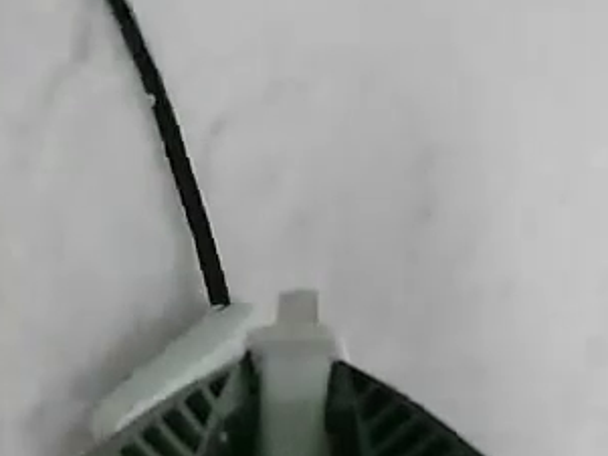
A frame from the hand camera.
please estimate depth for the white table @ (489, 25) 0.303 m
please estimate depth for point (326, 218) 0.273 m
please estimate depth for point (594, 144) 0.315 m
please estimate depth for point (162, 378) 0.249 m
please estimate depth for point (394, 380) 0.278 m
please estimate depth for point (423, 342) 0.282 m
